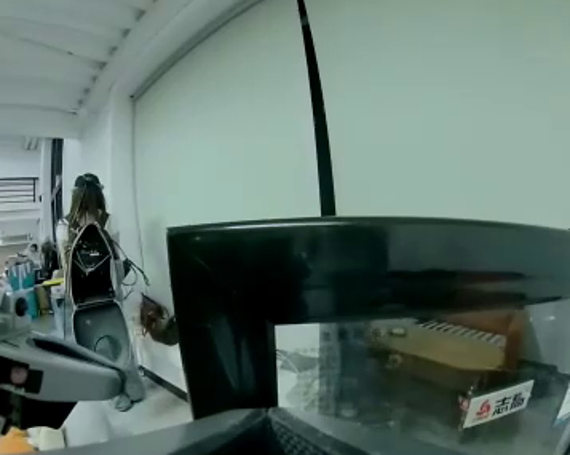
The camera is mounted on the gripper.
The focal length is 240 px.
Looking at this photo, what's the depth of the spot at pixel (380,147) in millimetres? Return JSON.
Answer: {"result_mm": 944}
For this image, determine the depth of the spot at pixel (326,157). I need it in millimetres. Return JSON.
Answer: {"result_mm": 1064}
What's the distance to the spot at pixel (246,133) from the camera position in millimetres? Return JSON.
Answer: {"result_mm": 1253}
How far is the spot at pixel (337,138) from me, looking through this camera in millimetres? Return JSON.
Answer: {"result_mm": 1042}
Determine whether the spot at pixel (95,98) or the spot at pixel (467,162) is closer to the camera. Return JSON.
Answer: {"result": "spot at pixel (467,162)"}
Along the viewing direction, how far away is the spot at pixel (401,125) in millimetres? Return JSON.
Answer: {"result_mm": 899}
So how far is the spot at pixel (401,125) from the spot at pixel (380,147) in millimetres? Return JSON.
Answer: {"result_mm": 118}
